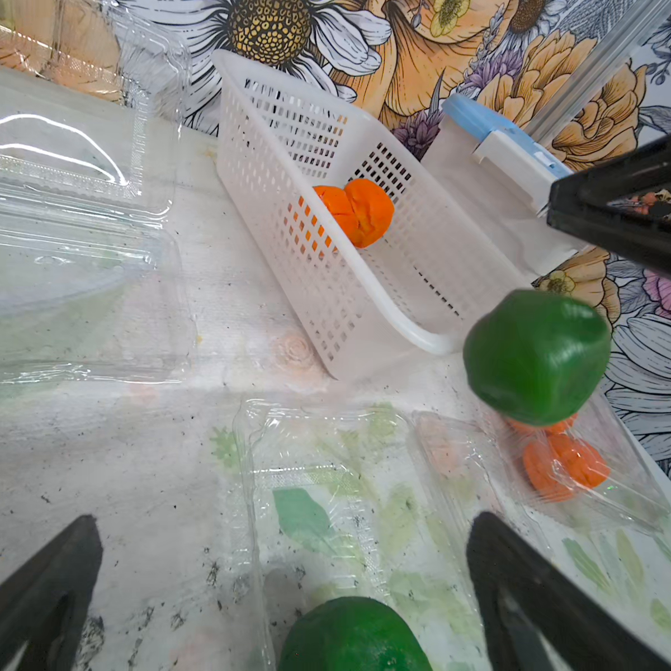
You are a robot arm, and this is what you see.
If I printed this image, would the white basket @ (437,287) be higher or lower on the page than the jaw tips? The white basket @ (437,287) is higher in the image.
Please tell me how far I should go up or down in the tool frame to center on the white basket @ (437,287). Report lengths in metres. You'd move 0.082 m down.
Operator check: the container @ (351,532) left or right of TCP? Right for the container @ (351,532).
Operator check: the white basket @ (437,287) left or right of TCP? Right for the white basket @ (437,287).
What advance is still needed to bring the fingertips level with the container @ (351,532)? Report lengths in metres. 0.094 m or so.
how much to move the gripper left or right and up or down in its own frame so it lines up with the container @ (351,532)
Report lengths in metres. You'd move 0.039 m right and 0.128 m down.
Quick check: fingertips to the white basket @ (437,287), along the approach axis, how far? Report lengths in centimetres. Roughly 36.8 cm.
